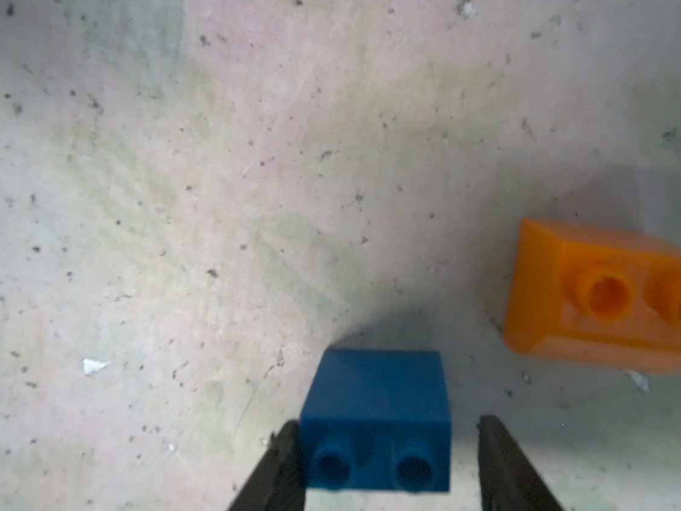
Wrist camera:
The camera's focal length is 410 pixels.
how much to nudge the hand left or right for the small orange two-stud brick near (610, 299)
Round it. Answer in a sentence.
In the left-right direction, the small orange two-stud brick near (610, 299) is displaced from the claw by 4cm to the right.

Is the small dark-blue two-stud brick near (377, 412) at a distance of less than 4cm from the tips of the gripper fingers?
yes

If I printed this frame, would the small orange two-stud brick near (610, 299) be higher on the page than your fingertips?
Yes.

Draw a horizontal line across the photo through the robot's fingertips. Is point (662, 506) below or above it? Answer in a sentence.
In the photo, point (662, 506) is below the robot's fingertips.

